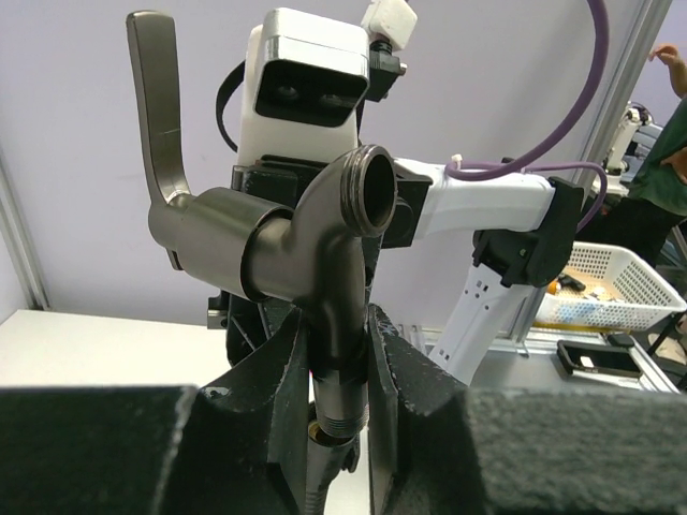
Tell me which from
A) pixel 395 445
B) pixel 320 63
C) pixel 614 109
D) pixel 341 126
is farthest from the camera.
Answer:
pixel 614 109

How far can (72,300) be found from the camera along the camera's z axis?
897mm

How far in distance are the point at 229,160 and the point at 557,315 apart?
0.780m

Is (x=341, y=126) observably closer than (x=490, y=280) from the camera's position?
Yes

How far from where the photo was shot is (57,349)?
0.755 meters

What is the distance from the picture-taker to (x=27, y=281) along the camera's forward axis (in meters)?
0.842

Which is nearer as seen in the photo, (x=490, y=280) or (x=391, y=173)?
(x=391, y=173)

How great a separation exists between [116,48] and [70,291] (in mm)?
513

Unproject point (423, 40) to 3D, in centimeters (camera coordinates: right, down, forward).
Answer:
(11.6, -33.5, 62.6)

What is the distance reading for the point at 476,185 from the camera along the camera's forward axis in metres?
0.362

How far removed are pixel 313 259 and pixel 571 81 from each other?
722 mm

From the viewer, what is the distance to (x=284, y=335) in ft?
0.368

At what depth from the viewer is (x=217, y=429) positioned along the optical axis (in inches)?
1.78

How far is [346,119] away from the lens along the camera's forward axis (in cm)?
19.0

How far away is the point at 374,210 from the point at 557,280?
3.785 ft

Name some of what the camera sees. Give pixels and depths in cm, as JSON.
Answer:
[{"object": "faucet", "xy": [312, 241], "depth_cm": 10.0}, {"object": "white basket", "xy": [628, 283], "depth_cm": 109.8}]

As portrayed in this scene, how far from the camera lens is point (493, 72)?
650 millimetres

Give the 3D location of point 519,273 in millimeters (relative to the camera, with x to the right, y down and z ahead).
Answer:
(189, 10, 460)
